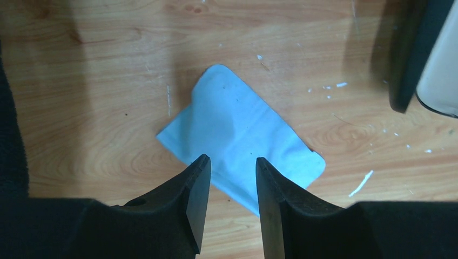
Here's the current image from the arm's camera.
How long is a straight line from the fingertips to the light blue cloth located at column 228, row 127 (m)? 0.037 m
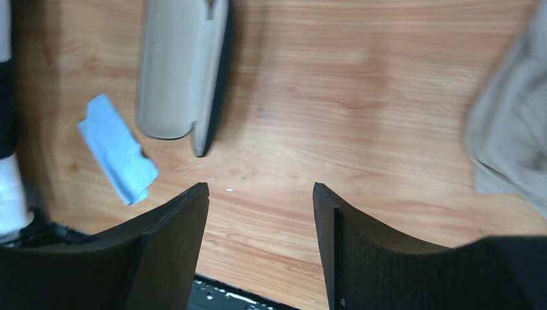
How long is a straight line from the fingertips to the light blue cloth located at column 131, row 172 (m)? 0.302 m
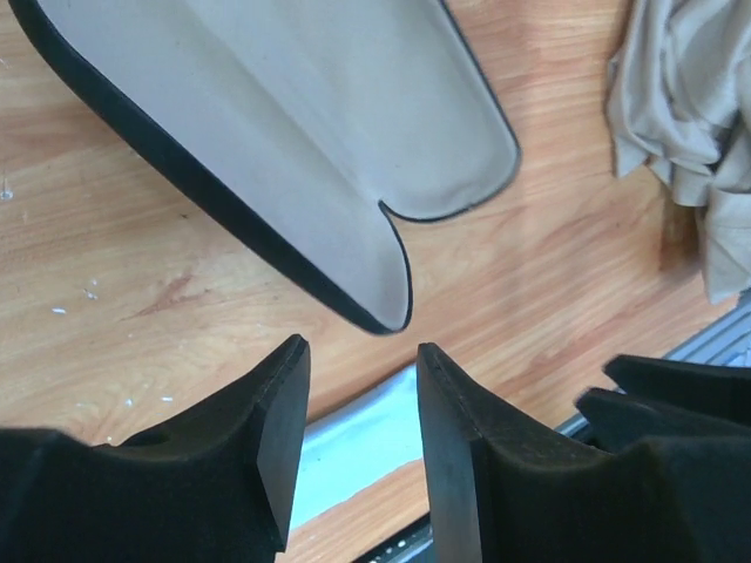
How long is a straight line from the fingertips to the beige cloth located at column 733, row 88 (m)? 0.284 m
